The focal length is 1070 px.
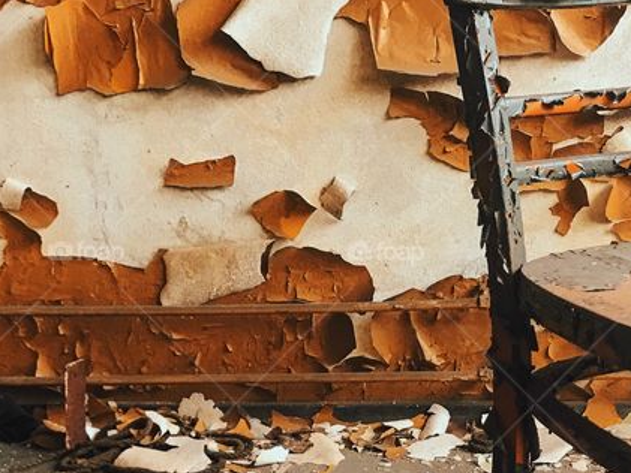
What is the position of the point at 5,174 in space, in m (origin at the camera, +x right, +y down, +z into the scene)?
(-0.73, -0.14, 2.58)

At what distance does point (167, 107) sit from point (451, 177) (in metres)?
0.69

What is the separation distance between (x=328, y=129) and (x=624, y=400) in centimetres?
99

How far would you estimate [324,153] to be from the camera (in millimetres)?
2542

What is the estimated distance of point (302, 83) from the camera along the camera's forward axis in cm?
252

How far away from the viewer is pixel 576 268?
57.1 inches

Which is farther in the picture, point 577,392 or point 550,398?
point 577,392

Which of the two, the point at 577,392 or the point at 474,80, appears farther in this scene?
the point at 577,392

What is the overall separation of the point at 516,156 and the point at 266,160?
59cm

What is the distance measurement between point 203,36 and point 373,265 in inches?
26.0

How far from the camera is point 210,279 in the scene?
259 centimetres

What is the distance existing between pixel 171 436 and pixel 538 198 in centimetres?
105

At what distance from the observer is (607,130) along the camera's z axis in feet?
8.19

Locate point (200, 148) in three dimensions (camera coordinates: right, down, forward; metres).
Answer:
(-0.27, -0.20, 2.55)

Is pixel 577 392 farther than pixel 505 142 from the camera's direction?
Yes

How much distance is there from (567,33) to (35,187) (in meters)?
1.29

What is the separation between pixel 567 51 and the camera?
247 cm

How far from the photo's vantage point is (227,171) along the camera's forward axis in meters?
2.55

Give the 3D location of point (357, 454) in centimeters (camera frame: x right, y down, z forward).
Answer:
(10, 51, 247)

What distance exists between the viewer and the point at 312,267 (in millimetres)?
2594

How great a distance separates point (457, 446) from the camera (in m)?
2.49
